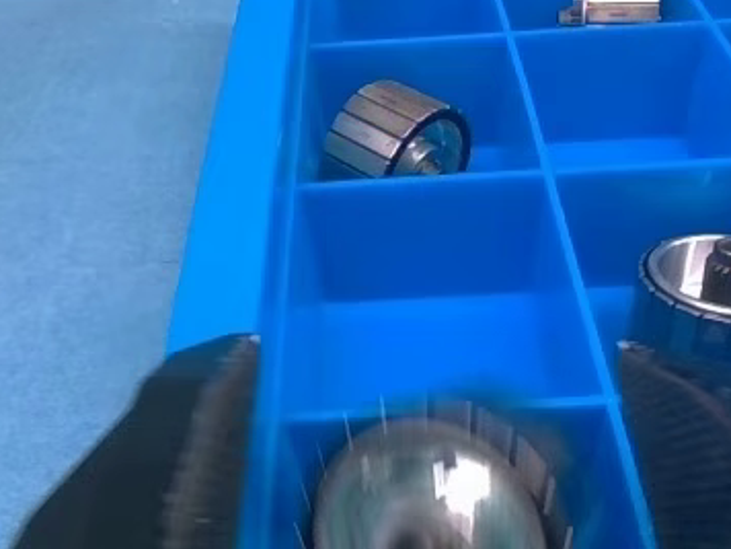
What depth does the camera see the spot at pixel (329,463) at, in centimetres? 11cm.
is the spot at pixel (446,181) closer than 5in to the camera nope
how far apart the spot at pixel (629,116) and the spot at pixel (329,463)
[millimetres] About 143mm apart.
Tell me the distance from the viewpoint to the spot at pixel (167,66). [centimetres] About 27cm from the camera.
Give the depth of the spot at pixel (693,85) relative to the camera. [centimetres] Around 21cm.
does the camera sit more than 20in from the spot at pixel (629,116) nope
